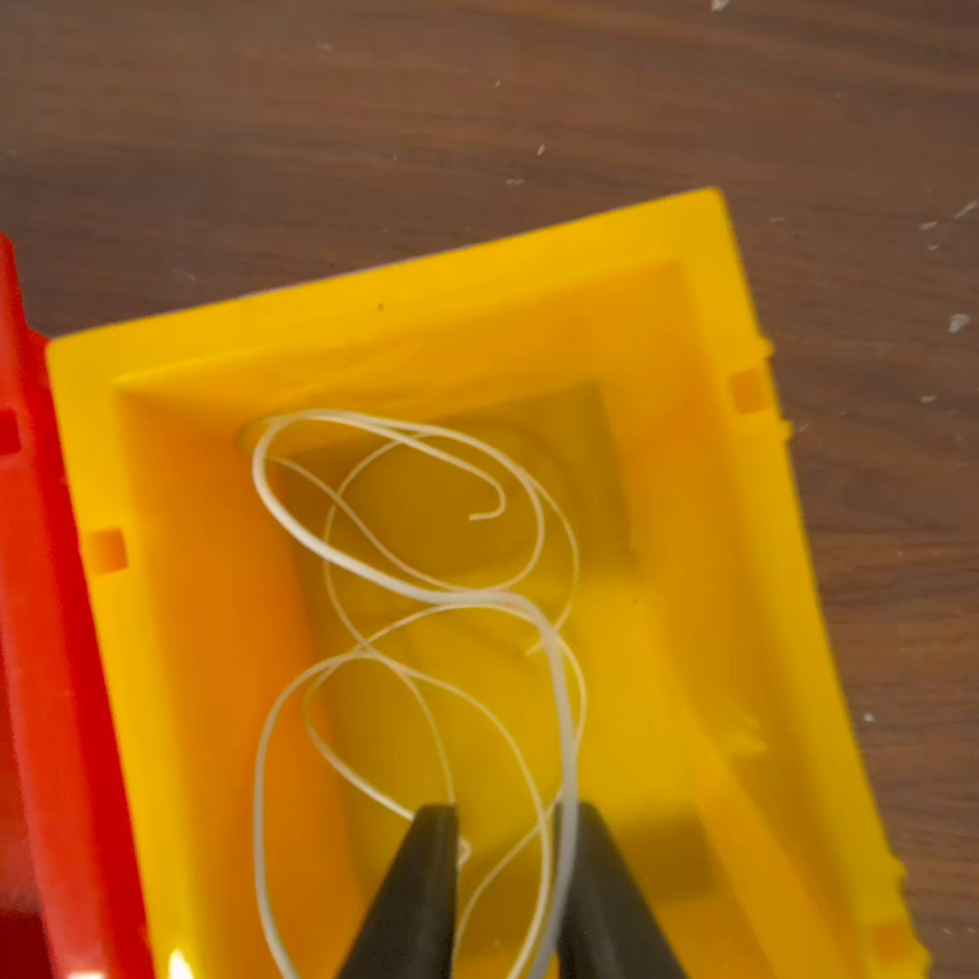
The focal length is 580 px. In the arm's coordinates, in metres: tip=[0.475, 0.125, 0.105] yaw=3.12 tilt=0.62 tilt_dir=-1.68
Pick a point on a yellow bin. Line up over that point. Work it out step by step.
Yellow bin: pixel (705, 779)
Going straight down, the gripper lands at: (466, 731)
Error right in the image ≈ 0.065 m
Error up in the image ≈ -0.010 m
Image right, in the arm's axes = (cos(yaw), sin(yaw)) = (cos(3.12), sin(3.12)) = (-1.000, 0.022)
Image up, in the arm's axes = (-sin(yaw), cos(yaw)) = (-0.022, -1.000)
Move = error right × image right + error up × image up = 0.065 × (-1.000, 0.022) + (-0.010) × (-0.022, -1.000) = (-0.065, 0.011) m
Target = tip + move = (0.475, 0.125) + (-0.065, 0.011) = (0.410, 0.136) m
Distance to move = √((-0.065)² + 0.011²) = 0.066 m
Lined up before moving (within 0.02 m)? 0.066 ≥ 0.02, so no
